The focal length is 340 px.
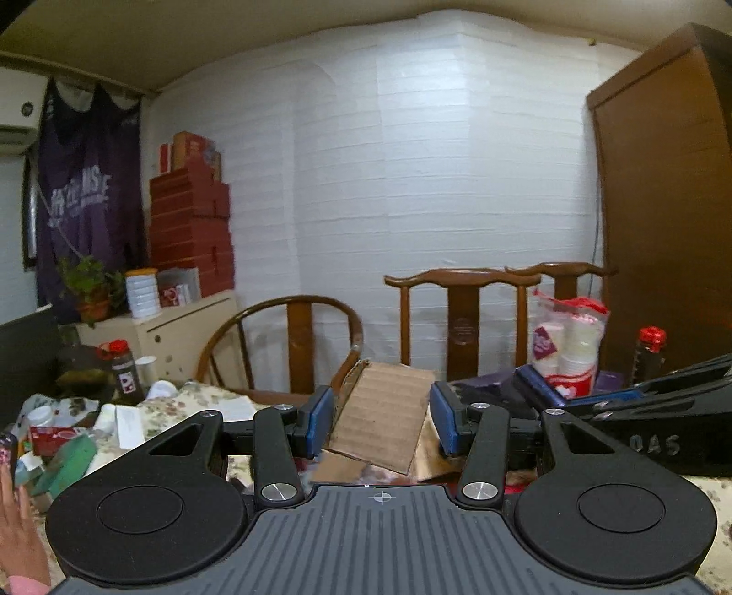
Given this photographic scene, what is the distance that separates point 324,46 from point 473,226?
1.116 metres

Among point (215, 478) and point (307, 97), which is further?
point (307, 97)

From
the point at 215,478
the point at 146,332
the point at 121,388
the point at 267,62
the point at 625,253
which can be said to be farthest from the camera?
the point at 267,62

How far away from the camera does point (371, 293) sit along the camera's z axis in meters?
1.478

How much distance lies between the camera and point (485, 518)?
52 mm

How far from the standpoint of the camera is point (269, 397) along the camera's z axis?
752 mm

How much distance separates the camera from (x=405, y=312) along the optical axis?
1105 mm

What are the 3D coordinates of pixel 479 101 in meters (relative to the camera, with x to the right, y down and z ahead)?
(0.425, -0.890, 1.223)

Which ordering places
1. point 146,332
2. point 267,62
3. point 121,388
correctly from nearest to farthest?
point 121,388 < point 146,332 < point 267,62

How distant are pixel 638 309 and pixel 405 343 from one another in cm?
99.1

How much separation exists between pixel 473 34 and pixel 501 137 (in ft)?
1.802

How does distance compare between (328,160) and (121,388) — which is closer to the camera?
(121,388)

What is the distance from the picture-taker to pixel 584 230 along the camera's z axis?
1.335 meters

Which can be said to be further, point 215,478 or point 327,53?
point 327,53

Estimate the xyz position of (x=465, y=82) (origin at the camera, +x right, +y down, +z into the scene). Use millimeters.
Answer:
(368, -983, 1204)

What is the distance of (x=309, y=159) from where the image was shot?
1.401 metres

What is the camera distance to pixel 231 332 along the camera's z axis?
138.4 cm

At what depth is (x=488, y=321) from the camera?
4.733 feet

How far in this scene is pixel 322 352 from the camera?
1.526 metres

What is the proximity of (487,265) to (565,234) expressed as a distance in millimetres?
410

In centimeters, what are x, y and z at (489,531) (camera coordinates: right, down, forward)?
(1.9, 3.9, 4.8)

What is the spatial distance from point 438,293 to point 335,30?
136.4cm

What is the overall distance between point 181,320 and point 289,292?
553mm
